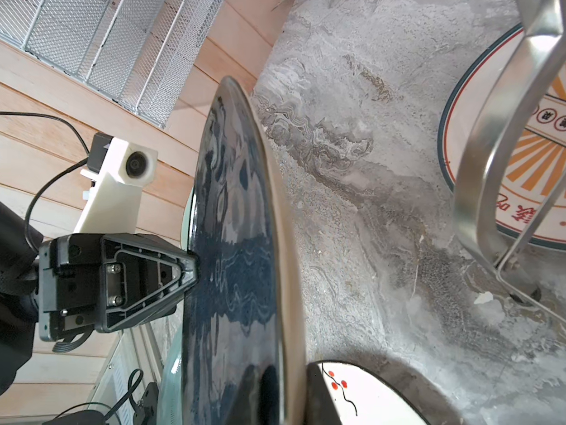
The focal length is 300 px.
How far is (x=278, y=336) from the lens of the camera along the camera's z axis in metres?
0.073

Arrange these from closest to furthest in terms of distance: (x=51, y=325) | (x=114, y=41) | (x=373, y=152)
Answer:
(x=51, y=325), (x=373, y=152), (x=114, y=41)

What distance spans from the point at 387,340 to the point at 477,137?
19.4 cm

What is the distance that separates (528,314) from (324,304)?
0.166 metres

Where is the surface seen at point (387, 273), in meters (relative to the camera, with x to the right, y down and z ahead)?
(0.094, 0.052, 0.276)

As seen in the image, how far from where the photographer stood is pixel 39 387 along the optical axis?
615 millimetres

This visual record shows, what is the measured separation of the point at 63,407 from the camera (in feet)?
2.154

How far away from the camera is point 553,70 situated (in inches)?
4.01

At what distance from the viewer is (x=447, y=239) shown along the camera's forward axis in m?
0.249

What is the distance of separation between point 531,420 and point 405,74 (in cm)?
29.6

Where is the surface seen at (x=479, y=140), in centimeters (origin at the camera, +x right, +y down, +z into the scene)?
(7.2, -2.5, 11.1)

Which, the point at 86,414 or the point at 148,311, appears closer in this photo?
the point at 148,311

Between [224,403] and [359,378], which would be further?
[359,378]

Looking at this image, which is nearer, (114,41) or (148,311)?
(148,311)

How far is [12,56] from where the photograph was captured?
443 mm

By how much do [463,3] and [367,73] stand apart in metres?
0.111

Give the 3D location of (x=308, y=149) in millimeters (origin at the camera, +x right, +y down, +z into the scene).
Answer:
(33, -79, 410)

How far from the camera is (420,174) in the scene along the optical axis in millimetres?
283

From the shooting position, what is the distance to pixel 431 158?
281 millimetres

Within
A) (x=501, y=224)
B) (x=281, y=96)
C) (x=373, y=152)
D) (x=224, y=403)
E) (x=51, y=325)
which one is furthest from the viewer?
(x=281, y=96)

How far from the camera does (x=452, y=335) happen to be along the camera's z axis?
0.743ft

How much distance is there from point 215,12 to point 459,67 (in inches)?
14.36

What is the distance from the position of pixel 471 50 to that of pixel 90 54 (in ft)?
1.497
